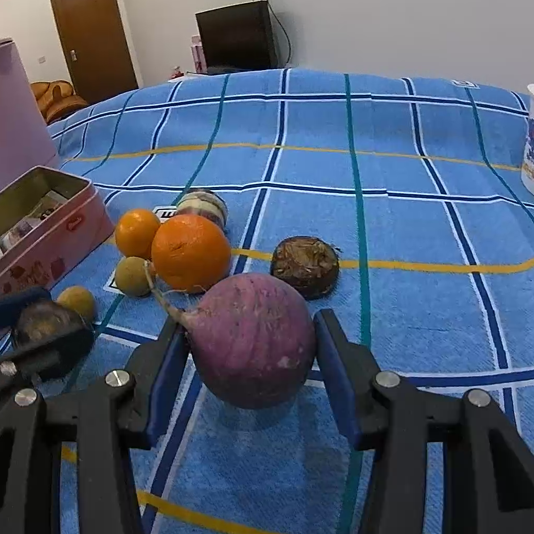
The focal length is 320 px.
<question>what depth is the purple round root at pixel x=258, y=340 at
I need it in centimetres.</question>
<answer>Around 9.5 centimetres</answer>
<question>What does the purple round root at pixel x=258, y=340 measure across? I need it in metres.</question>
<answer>Around 0.043 metres</answer>
